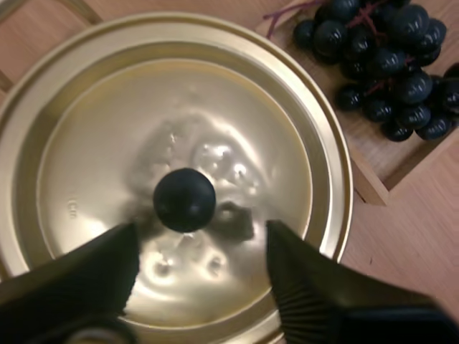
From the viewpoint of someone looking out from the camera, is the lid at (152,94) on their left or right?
Left

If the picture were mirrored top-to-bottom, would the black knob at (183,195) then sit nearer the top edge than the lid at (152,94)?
Yes

